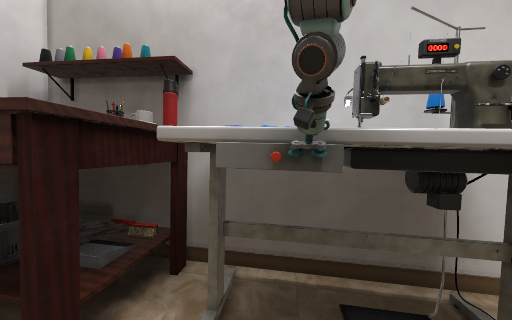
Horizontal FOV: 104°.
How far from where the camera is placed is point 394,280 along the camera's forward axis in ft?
3.58

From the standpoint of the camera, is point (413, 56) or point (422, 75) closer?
point (422, 75)

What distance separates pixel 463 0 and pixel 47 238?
1.90 metres

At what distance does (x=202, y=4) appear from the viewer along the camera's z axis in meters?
1.20

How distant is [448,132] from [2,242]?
148.2cm

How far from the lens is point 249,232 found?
846 mm

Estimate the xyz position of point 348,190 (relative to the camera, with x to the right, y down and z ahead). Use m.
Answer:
(0.512, 0.169, 1.119)

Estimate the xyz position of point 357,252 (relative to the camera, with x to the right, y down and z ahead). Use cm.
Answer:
(56.4, 51.4, 112.4)

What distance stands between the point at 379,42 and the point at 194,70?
1.04 m

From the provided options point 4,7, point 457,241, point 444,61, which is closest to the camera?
point 457,241

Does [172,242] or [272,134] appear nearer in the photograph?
[272,134]

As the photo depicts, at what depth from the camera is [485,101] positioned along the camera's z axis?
58.8 centimetres

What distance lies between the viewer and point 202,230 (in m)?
1.26

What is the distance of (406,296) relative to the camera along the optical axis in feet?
3.28

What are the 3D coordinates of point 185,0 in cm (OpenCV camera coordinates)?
(-42.4, -95.9, 121.6)

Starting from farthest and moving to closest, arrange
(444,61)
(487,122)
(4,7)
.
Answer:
(4,7)
(444,61)
(487,122)

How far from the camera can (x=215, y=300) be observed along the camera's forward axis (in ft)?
2.66

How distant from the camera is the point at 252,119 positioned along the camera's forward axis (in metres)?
1.18

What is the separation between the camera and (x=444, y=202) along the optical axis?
773 millimetres

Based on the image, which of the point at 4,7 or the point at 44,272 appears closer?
the point at 44,272

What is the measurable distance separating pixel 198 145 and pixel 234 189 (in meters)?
0.66

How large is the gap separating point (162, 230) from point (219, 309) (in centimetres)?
55.9

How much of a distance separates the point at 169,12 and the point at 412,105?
1.49 metres
